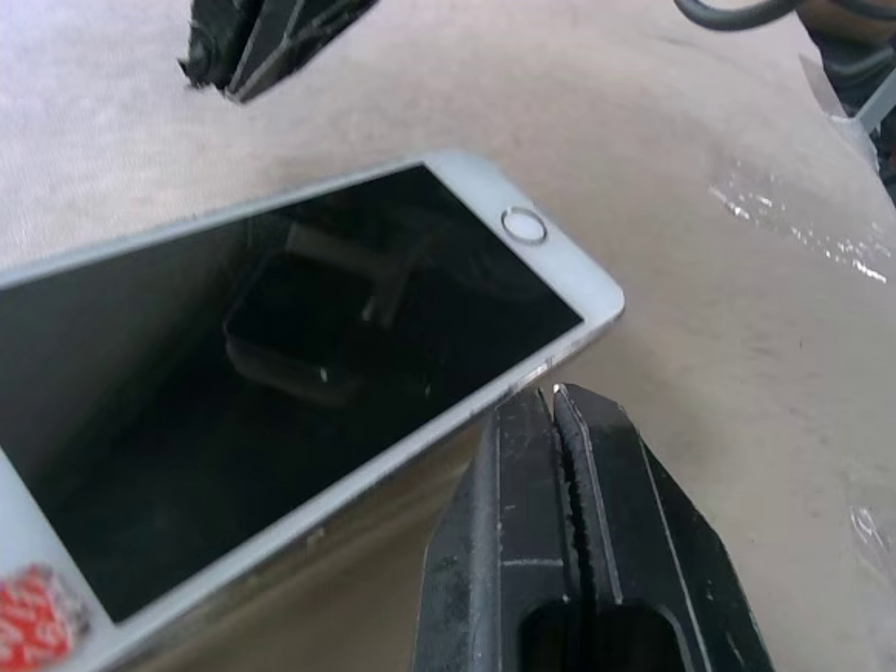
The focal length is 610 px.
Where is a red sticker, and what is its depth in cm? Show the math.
Position in the image: (36, 617)
Edges: (44, 567), (44, 669)
Size in the image = 669 - 567 = 102 px
Physical size: about 1.1 cm
Depth = focal length * physical size / size in the image = 610 * 1.1 / 102 = 6.6 cm
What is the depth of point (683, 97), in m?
0.241
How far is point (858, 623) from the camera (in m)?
0.109
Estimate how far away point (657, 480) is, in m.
0.069
